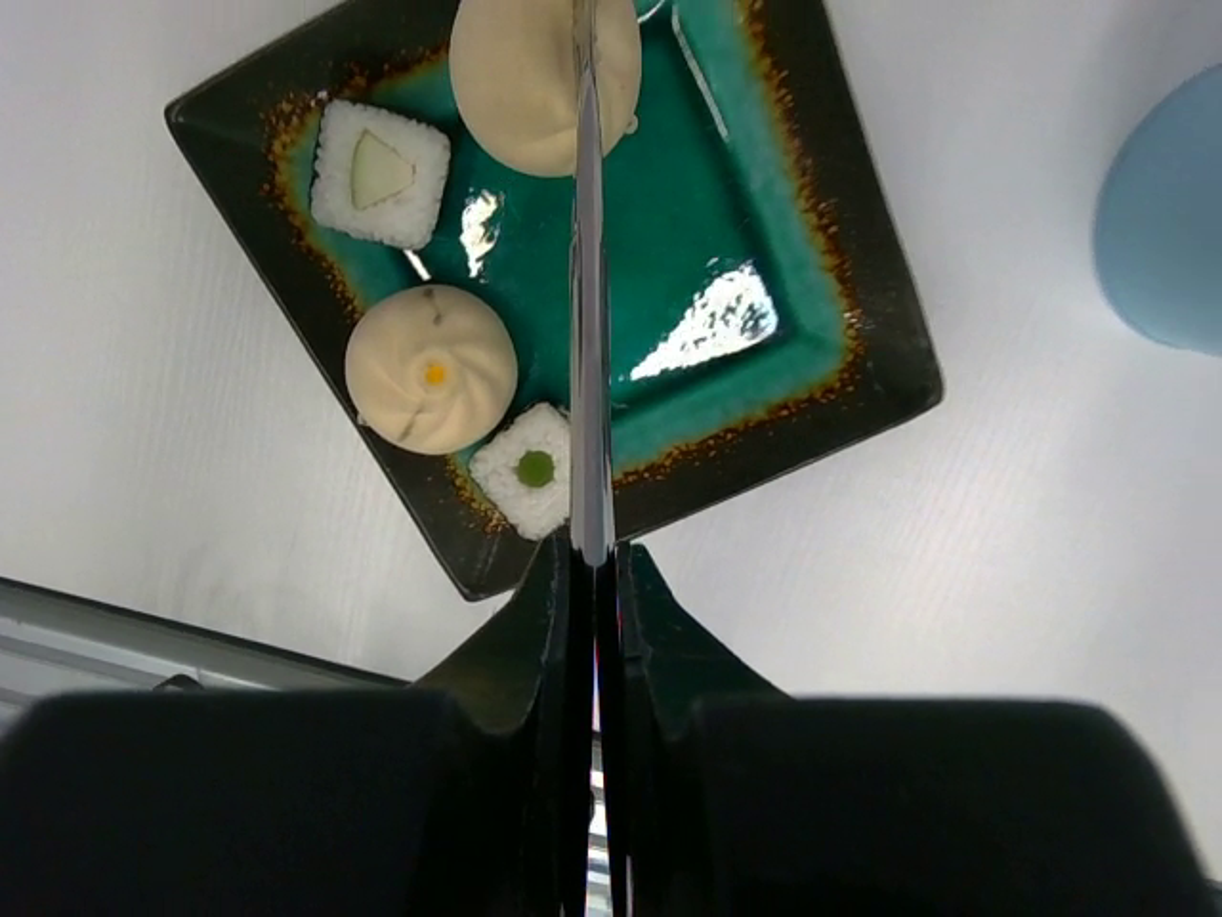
- How do the beige disc at (512, 86) and the green triangle at (382, 172) compare, which is closer to the camera?
Options: the green triangle | the beige disc
- the beige disc
- Is the width of the food at (411, 383) above 0.12 meters?
Options: Yes | No
- No
- what depth is the tray at (869, 363) at
Options: 0.276 meters | 1.028 meters | 0.533 meters
- 0.276 meters
